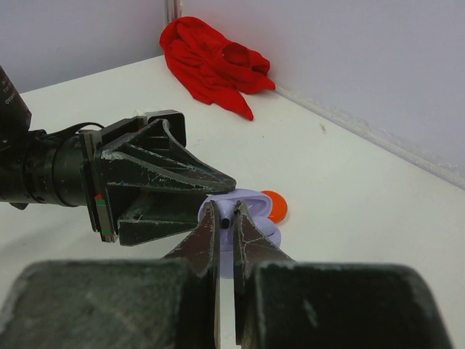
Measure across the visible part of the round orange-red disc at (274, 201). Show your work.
Physical size ~ 4.3 cm
Edges: (272, 191), (280, 221)
Size in the image = sqrt((280 - 272)**2 + (221 - 191)**2) = 31 px
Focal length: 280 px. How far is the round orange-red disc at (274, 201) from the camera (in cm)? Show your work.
Distance = focal length * physical size / size in the image = 280 * 4.3 / 31 = 38.8 cm
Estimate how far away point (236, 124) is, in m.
0.525
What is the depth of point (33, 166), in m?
0.205
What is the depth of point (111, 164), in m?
0.169
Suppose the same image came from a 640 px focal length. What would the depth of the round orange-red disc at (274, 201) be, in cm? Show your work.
Distance = focal length * physical size / size in the image = 640 * 4.3 / 31 = 88.8 cm
